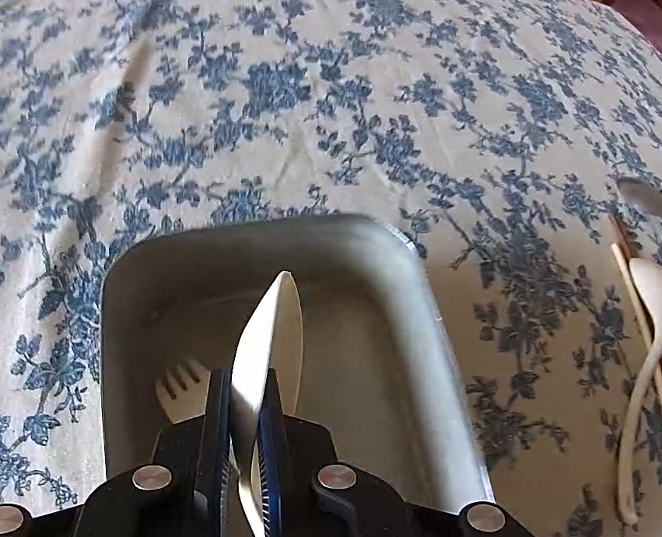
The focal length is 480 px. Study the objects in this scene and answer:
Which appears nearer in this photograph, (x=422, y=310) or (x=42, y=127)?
(x=422, y=310)

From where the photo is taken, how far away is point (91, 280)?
21.9 centimetres

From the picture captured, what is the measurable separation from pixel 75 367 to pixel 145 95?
0.20 meters

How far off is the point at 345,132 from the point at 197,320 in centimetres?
16.2

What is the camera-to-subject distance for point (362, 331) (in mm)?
221

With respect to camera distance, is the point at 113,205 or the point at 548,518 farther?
the point at 113,205

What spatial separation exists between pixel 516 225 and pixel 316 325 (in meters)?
0.14

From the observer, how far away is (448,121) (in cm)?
32.5

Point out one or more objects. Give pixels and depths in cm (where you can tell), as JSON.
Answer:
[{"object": "grey tray", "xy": [432, 312], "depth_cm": 17.4}, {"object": "cream spoon", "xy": [272, 335]}]

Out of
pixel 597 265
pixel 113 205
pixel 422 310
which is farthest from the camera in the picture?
pixel 597 265

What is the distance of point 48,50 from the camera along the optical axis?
1.083 feet

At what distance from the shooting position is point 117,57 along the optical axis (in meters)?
0.32

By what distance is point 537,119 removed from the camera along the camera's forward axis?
348mm

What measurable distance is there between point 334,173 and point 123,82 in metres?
0.17

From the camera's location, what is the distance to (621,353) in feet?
0.78

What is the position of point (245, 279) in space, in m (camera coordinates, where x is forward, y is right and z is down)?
(0.206, -0.037, 0.005)

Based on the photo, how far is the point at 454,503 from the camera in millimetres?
161

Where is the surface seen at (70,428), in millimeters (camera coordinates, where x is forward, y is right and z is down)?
(177, -110, 71)
